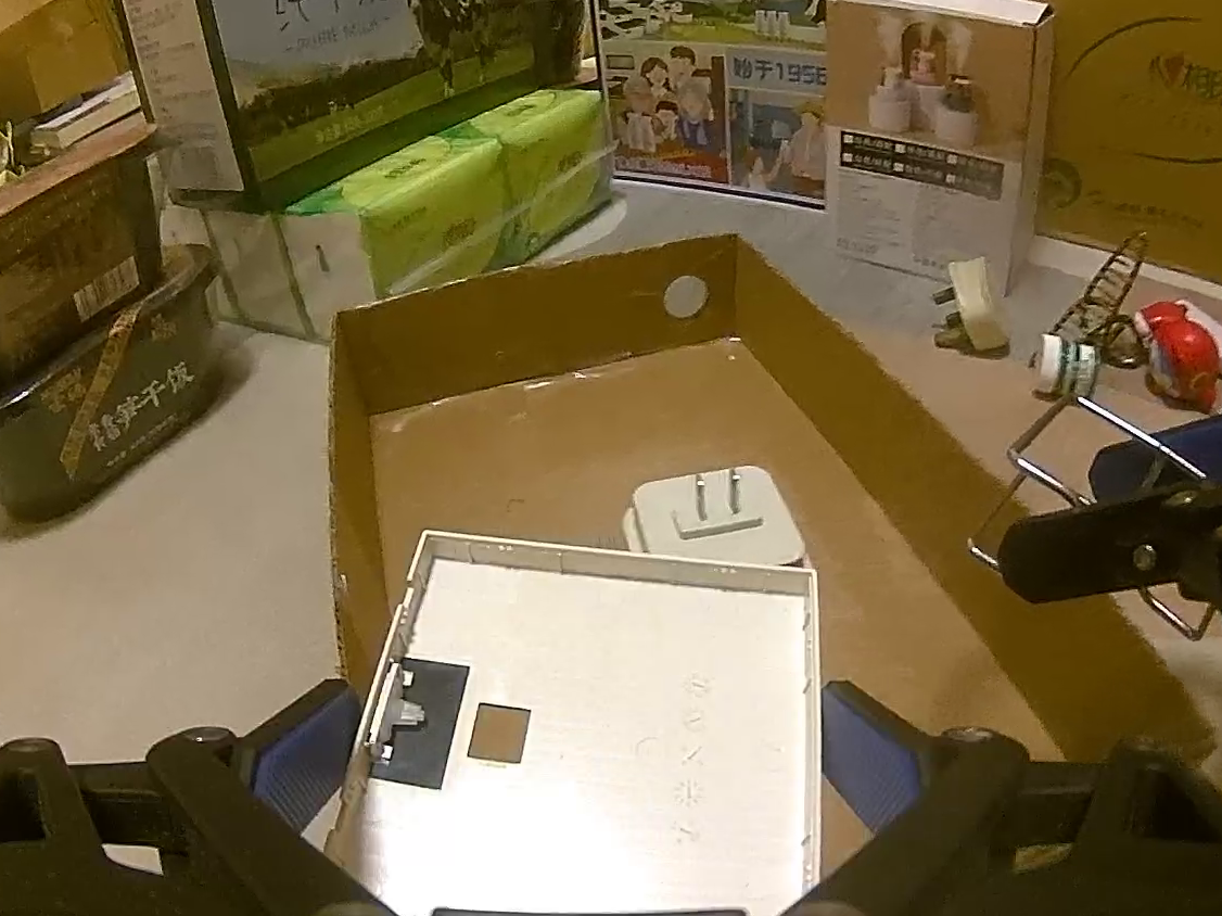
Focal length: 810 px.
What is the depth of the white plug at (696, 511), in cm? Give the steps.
Actual size ≈ 6.0 cm
Endpoints: (629, 509), (791, 516)
Apparent size = √((791 - 629)² + (516 - 509)²) = 162 px
Depth = focal length · actual size / apparent size = 810 · 6.0 / 162 = 30.0 cm
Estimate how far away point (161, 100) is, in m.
0.412
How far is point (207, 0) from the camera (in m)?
0.340
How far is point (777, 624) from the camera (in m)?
0.159
